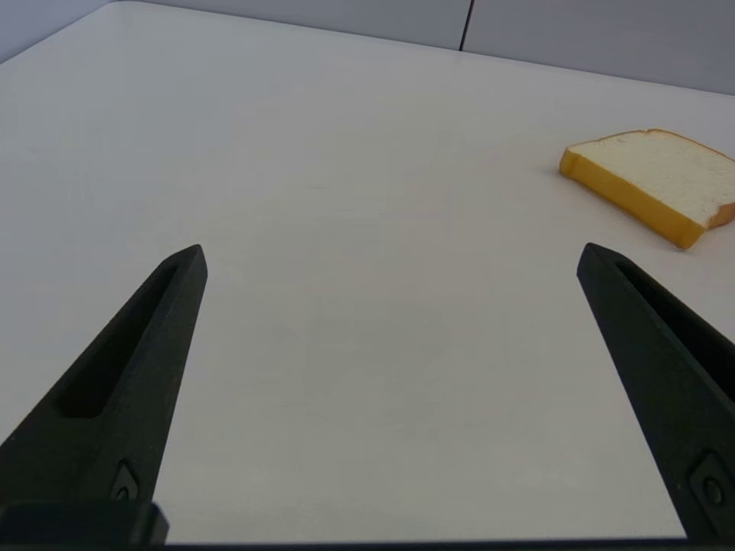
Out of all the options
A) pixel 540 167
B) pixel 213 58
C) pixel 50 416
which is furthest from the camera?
pixel 213 58

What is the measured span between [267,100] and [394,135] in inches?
4.61

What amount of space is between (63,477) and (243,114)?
1.268ft

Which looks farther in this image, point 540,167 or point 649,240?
point 540,167

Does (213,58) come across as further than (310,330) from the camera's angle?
Yes

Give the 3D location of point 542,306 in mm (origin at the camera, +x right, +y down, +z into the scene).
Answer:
(99, 18, 280)

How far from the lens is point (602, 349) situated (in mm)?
259

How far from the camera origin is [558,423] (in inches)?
8.72

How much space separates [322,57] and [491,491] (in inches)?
18.32

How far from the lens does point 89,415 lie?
0.077 metres

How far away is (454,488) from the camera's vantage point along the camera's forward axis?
0.191m

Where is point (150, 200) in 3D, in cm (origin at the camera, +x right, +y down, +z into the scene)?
(-13.6, -4.7, 30.8)

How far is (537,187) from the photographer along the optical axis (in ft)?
1.247

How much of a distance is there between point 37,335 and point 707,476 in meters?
0.249

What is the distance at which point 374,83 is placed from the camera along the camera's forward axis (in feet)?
1.604

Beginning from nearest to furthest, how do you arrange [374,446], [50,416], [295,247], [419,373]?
[50,416]
[374,446]
[419,373]
[295,247]

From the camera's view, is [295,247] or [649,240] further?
[649,240]

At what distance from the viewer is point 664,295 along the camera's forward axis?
10.4 centimetres

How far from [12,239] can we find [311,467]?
212 mm

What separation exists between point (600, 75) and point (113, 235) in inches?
22.55

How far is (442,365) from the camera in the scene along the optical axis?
239 millimetres

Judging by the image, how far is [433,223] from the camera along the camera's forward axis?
33.0 cm

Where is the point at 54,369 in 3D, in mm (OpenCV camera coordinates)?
(-135, 40, 209)
